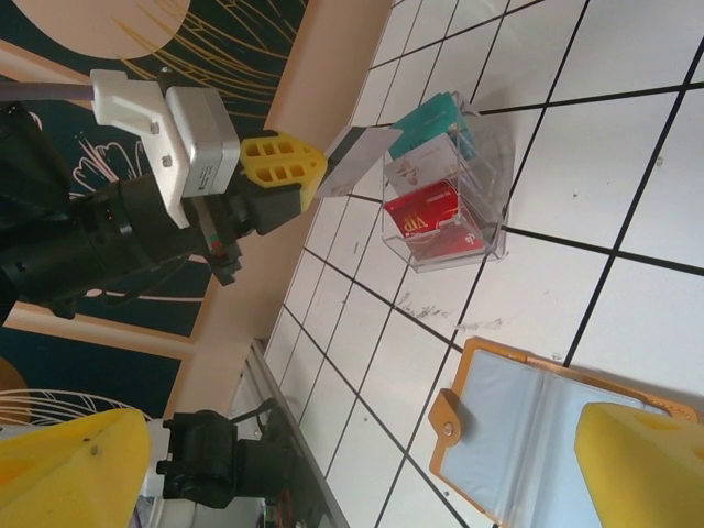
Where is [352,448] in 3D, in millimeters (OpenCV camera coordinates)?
(1, 177, 428)

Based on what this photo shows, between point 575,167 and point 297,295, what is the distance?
0.462 meters

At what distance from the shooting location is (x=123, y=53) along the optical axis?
625mm

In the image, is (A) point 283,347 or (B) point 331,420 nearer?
(B) point 331,420

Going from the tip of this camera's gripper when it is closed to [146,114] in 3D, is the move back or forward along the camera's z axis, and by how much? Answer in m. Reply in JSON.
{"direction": "forward", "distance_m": 0.112}

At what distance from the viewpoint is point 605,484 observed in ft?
0.270

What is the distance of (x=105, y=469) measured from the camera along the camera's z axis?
0.078 meters

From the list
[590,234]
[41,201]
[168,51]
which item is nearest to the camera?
[41,201]

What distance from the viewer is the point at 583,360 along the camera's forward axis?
250 mm

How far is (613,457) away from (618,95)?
276 mm

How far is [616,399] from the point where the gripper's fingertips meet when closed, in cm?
18.5

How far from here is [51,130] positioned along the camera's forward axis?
60.7 centimetres

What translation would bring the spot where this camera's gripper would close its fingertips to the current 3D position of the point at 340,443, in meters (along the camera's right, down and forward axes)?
(-0.014, 0.147, 0.355)

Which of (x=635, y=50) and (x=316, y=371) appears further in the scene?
(x=316, y=371)

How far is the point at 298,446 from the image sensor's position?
512 millimetres

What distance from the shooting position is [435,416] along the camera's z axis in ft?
1.043

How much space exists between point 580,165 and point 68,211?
0.323 m

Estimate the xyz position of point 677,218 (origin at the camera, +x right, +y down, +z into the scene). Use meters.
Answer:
(0.172, -0.027, 0.227)

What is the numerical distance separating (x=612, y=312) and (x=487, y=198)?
0.124 meters

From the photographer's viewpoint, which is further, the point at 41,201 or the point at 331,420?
the point at 331,420

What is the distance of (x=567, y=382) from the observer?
241 millimetres

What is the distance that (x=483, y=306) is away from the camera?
33.0 cm

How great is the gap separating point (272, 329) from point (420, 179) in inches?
19.48

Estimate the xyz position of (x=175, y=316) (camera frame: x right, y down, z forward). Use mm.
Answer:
(-300, 81, 737)

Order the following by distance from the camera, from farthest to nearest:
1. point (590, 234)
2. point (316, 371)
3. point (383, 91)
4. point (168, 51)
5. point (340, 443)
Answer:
1. point (168, 51)
2. point (383, 91)
3. point (316, 371)
4. point (340, 443)
5. point (590, 234)

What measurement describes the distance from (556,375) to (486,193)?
144 millimetres

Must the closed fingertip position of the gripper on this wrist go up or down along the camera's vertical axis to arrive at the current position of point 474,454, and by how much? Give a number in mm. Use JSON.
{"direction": "down", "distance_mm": 88}
